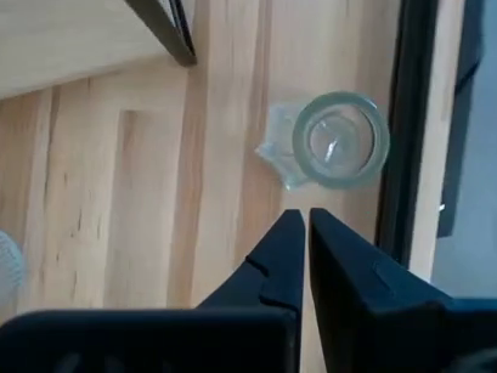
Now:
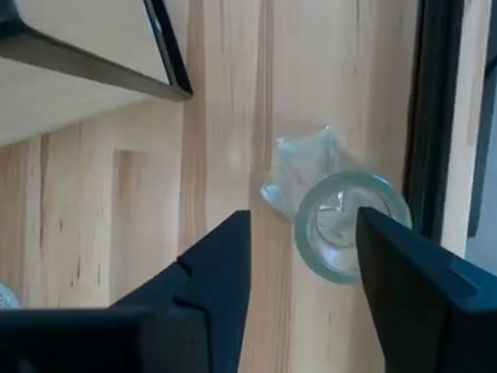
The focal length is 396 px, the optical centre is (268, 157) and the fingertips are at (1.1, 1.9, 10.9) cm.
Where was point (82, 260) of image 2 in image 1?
[83, 213]
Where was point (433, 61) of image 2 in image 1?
[412, 44]
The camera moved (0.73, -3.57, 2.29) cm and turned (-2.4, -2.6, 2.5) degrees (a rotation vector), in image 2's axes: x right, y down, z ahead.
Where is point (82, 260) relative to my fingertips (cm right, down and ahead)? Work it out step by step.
Match in image 1: (83, 213)
Lens distortion: small
Without the rotation = (83, 213) rotated by (2.4, 2.6, -2.5) degrees = (108, 203)
Parallax in y = 203 - 260 = -57 px
Pixels from centre = 203 - 157 = 46 px
Depth = (focal length · move down - pixels from centre · move ahead) / parallax = (396 · (-3.57) - 46 · 2.29) / (-57) = (-1413.72 - 105.34) / (-57) = -1519.06 / (-57) = 26.7 cm
Right of the camera ≈ -12.7 cm
Down from the camera ≈ 7.0 cm
From the fingertips = (right, down, depth) - fingertips = (-12.7, 7.0, 26.7) - (1.1, 1.9, 10.9) = (-13.8, 5.1, 15.8) cm
Between the fingers? no
